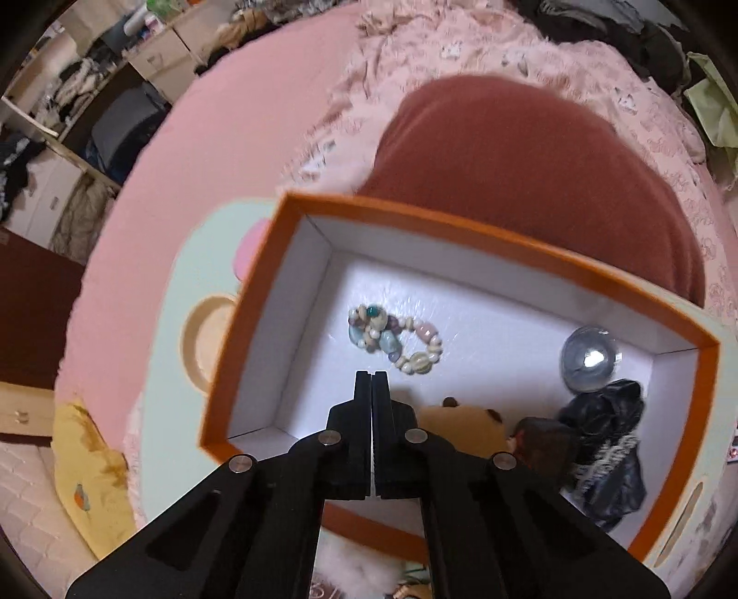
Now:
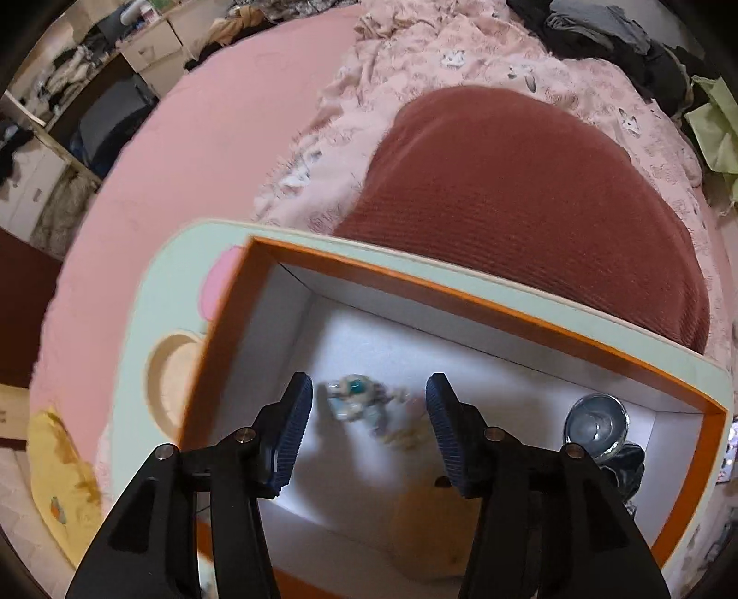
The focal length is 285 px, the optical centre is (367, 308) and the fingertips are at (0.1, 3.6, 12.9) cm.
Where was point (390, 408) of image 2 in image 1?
[402, 337]
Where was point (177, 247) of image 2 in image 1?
[210, 224]
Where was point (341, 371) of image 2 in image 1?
[359, 304]
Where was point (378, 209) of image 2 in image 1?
[387, 177]
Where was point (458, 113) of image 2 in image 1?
[453, 96]
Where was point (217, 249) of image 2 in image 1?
[247, 222]
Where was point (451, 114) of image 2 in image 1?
[447, 97]
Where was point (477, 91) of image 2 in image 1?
[473, 79]
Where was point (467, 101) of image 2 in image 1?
[464, 88]
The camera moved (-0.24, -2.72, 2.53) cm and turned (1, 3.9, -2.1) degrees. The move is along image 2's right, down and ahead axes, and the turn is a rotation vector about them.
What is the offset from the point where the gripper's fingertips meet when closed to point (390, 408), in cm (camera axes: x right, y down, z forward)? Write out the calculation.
In image 1: (402, 337)
Lens distortion: too large to triangulate
Depth by eye ~ 12.9 cm
Right of the camera ~ 1.1 cm
Down from the camera ~ 4.7 cm
From the fingertips = (right, down, depth) - fingertips = (1.1, 4.7, 12.9) - (0.1, 3.6, 12.9) = (1.0, 1.1, 0.0) cm
Between the fingers? maybe
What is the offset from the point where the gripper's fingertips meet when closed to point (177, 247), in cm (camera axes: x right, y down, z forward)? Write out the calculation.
In image 1: (210, 224)
Lens distortion: too large to triangulate
Depth by eye ~ 17.5 cm
Right of the camera ~ -14.2 cm
Down from the camera ~ -4.6 cm
From the fingertips = (right, down, depth) - fingertips = (-14.2, -4.6, 17.5) - (0.1, 3.6, 12.9) = (-14.3, -8.2, 4.6) cm
Between the fingers? no
